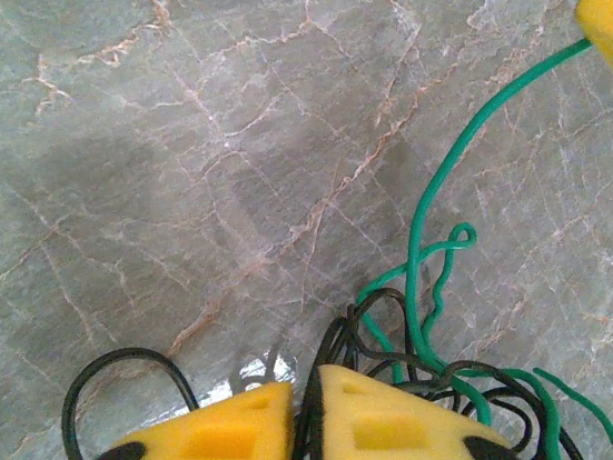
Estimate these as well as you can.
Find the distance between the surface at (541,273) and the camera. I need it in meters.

The surface at (541,273) lies at roughly 0.174 m from the camera.

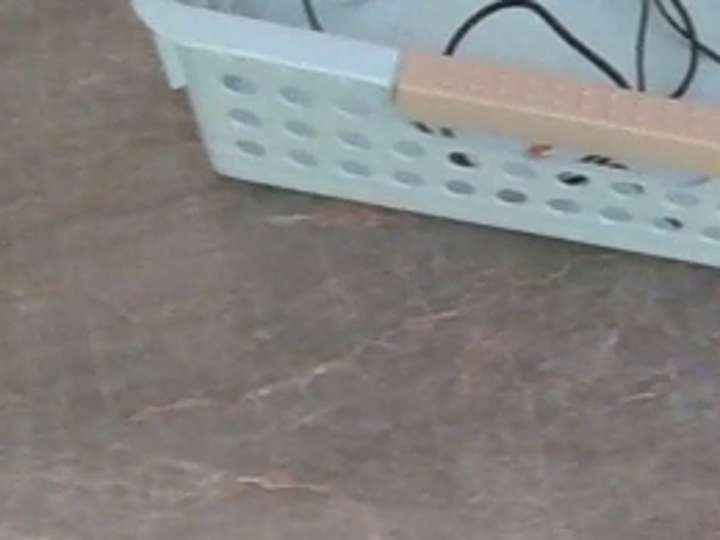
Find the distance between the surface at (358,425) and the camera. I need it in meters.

The surface at (358,425) lies at roughly 0.297 m from the camera.

